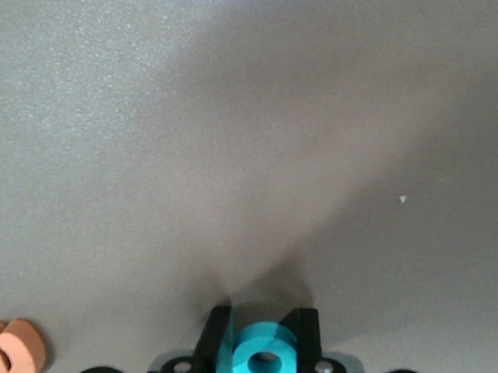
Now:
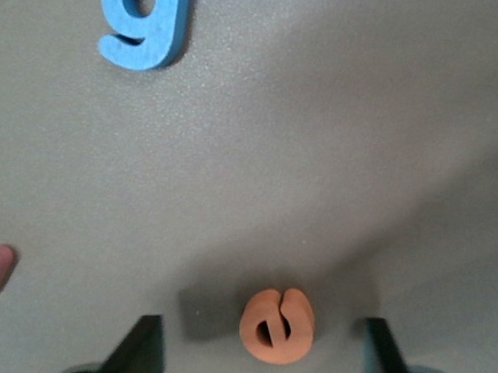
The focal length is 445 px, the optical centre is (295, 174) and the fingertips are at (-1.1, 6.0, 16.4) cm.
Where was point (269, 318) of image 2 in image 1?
out of view
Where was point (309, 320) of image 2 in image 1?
[30, 352]
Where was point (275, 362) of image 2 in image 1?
out of view
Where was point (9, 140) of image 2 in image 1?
out of view
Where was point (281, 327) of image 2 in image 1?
[0, 360]
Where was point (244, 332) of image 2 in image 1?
out of view
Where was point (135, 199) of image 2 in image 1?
out of view
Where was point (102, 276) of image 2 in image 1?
out of view
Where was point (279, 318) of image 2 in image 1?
out of view
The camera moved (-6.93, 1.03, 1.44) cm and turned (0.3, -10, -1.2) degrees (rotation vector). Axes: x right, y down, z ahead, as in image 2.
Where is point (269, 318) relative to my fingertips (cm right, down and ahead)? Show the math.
In image 1: out of view, so can't triangulate
Depth ≈ 14.9 cm
Right of the camera = (x − centre x) × depth ÷ focal length = (269 − 295) × 14.9 ÷ 445 = -0.9 cm
Down from the camera = (y − centre y) × depth ÷ focal length = (318 − 174) × 14.9 ÷ 445 = 4.8 cm
From the fingertips = (right, down, depth) − fingertips = (-0.9, 4.8, 14.9) − (-1.1, 6.0, 16.4) = (0.2, -1.2, -1.5) cm
If I closed now, would that point be between the fingertips? maybe
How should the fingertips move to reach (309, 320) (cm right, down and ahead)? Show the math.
In image 1: (30, 352)
Lens distortion: small
Corrected for the turn = (30, 352) rotated by (-0.3, 10, 1.2) degrees = (123, 336)
Disparity in x = 123 − 309 = -186 px
Pixels from centre = 123 − 295 = -172 px
Depth = (focal length × move right − pixels from centre × move ahead) ÷ disparity = (445 × (-6.93) − (-172) × 1.44) ÷ (-186) = (-3083.85 − (-247.68)) ÷ (-186) = -2836.17 ÷ (-186) = 15.2 cm
Right of the camera = (x − centre x) × depth ÷ focal length = (309 − 295) × 15.2 ÷ 445 = 0.5 cm
Down from the camera = (y − centre y) × depth ÷ focal length = (320 − 174) × 15.2 ÷ 445 = 5.0 cm
From the fingertips = (right, down, depth) − fingertips = (0.5, 5.0, 15.2) − (-1.1, 6.0, 16.4) = (1.6, -1.0, -1.2) cm
If I closed now, would that point be between the fingertips? maybe
